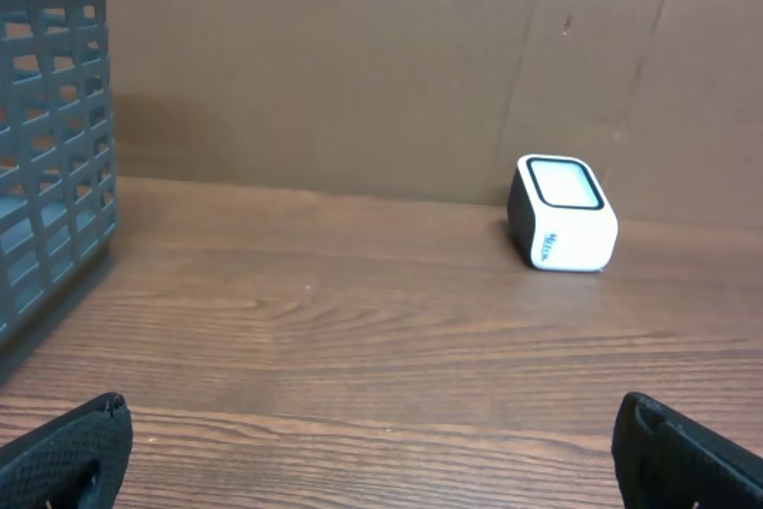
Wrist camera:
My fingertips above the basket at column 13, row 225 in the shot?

No.

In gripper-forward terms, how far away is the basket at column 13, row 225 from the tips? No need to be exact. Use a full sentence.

Counting only the direction the gripper points, the basket at column 13, row 225 is ahead of the jaw tips by 18cm.

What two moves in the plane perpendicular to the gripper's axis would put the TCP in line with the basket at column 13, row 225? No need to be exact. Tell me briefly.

Move the gripper 21cm left and 3cm down.

